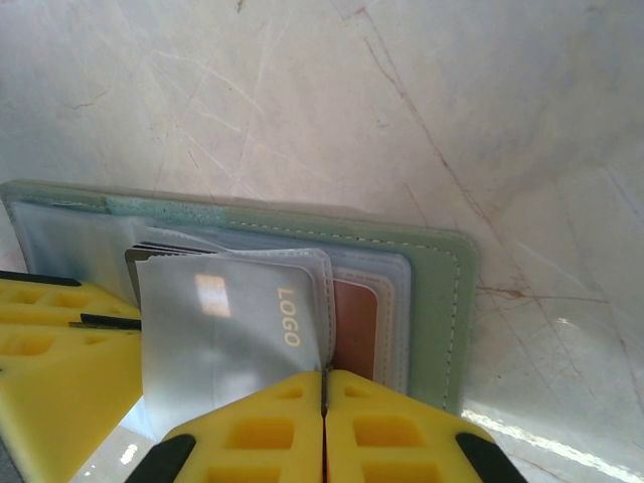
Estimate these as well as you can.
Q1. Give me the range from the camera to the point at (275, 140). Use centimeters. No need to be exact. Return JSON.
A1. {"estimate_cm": 8}

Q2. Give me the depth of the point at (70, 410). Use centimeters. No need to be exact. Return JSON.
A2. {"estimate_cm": 9}

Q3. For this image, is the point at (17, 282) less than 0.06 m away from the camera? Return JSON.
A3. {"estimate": false}

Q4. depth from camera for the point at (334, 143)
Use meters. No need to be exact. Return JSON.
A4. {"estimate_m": 0.08}

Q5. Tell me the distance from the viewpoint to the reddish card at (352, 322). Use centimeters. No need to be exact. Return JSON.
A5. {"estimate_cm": 9}

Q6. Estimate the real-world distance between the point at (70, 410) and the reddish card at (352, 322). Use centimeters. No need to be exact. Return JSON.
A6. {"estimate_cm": 7}

